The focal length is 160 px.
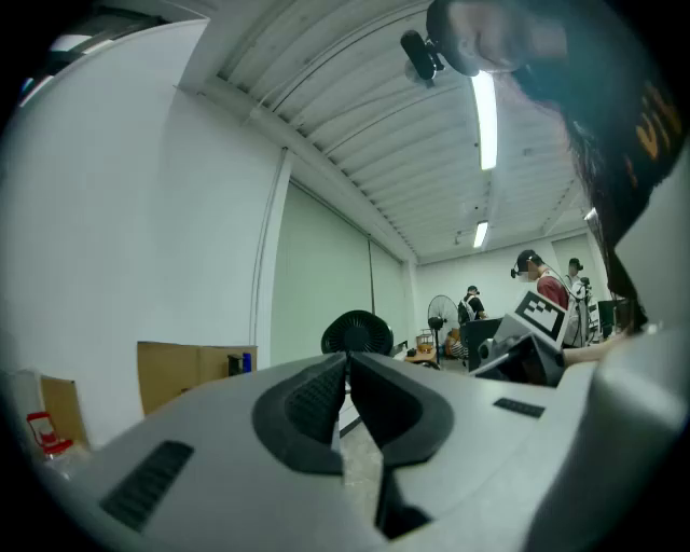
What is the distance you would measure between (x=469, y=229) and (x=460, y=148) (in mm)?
2258

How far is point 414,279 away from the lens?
4233 millimetres

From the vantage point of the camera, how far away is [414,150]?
60.27 inches

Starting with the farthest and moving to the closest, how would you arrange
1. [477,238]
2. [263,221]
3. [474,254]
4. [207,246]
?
[474,254] → [477,238] → [263,221] → [207,246]

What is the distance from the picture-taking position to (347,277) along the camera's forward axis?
206.3 cm

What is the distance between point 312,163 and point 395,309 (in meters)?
2.920

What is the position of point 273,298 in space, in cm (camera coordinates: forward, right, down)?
(117.5, -55.3, 18.3)

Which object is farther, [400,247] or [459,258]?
[459,258]

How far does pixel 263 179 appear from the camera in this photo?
107.0 cm

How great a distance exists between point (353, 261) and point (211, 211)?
5.733 feet

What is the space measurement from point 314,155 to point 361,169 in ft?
2.148

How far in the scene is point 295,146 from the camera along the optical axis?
1277 mm

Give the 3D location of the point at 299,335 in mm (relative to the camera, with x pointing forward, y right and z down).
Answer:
(1297, -393, 521)

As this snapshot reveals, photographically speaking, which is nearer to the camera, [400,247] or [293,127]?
[293,127]

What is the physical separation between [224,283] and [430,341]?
4.365 m

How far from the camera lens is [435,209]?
2564 mm

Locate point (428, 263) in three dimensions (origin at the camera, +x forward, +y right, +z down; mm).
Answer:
(4523, 2454, -316)

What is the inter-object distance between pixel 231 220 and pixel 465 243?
4.802m

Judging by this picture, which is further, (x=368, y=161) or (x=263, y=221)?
(x=368, y=161)

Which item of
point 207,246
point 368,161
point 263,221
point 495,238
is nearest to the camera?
point 207,246

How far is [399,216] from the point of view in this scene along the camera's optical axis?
9.110ft

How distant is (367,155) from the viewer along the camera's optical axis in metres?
1.645

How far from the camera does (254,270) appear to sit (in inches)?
36.48
